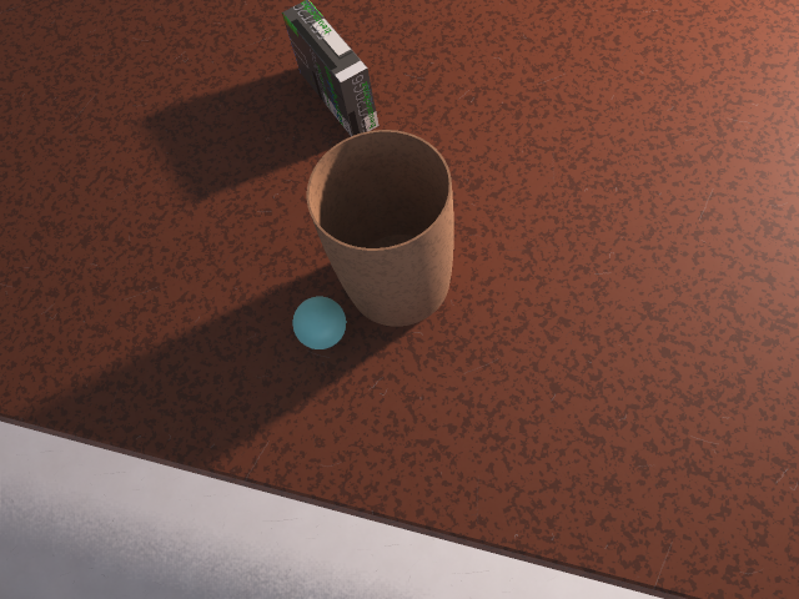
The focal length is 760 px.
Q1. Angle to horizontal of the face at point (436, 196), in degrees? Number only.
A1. 88

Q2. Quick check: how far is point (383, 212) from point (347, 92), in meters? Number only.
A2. 0.110

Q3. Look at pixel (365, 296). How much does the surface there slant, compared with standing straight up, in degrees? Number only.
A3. 4

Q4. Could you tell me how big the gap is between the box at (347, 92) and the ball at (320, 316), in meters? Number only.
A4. 0.168

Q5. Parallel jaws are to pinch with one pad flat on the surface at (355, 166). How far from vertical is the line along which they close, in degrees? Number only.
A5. 89

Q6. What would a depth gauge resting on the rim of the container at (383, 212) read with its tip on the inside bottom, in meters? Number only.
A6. 0.121

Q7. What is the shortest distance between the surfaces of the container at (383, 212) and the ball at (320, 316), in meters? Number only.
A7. 0.010

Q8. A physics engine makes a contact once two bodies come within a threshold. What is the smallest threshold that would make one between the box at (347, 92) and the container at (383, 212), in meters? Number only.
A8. 0.102

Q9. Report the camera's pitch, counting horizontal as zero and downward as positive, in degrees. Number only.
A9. 62

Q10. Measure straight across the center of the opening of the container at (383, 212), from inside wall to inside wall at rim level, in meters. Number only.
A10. 0.091

